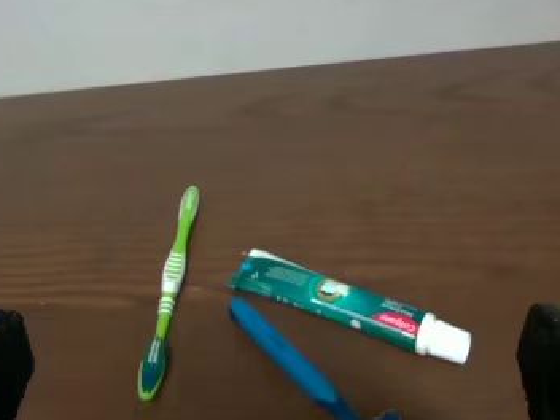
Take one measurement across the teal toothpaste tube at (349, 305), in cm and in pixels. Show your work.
Real size ≈ 13.9 cm
Endpoints: (240, 266), (468, 348)
Apparent size = √((468 - 240)² + (348 - 266)²) = 242 px
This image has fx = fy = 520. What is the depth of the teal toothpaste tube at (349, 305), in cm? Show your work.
Distance = focal length × real size / apparent size = 520 × 13.9 / 242 = 29.9 cm
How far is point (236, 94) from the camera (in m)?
0.57
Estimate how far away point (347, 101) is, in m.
0.52
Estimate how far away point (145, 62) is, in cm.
60.6
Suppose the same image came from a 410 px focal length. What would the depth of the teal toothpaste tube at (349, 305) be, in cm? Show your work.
Distance = focal length × real size / apparent size = 410 × 13.9 / 242 = 23.5 cm
